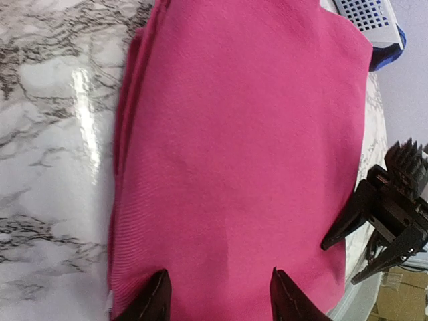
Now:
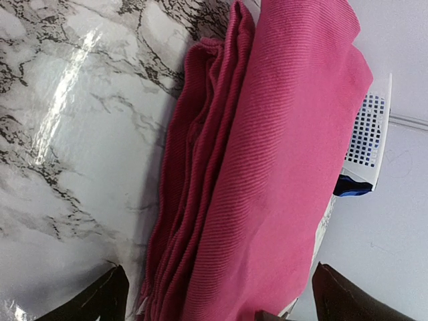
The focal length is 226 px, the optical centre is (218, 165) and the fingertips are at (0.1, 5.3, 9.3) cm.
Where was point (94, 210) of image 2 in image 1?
[92, 237]
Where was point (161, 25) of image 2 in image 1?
[41, 74]
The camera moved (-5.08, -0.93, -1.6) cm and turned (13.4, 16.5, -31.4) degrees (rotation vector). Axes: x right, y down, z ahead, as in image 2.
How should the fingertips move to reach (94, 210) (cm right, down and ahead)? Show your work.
Match in image 1: (92, 237)
Lens distortion: too large to triangulate
Depth by eye ≈ 8.5 cm
Right of the camera ≈ -5.3 cm
Down from the camera ≈ 1.9 cm
Offset = (right, down, depth) - fingertips = (-5.3, 1.9, 8.5) - (0.1, 5.3, 9.3) = (-5.4, -3.4, -0.8) cm
Is that point where the fingertips would close? no
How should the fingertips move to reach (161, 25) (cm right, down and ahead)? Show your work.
Match in image 1: (41, 74)
Lens distortion: too large to triangulate
Depth by eye ≈ 8.7 cm
Right of the camera ≈ -2.6 cm
Down from the camera ≈ -6.4 cm
Offset = (right, down, depth) - fingertips = (-2.6, -6.4, 8.7) - (0.1, 5.3, 9.3) = (-2.7, -11.7, -0.6) cm
Is that point where the fingertips would close? no
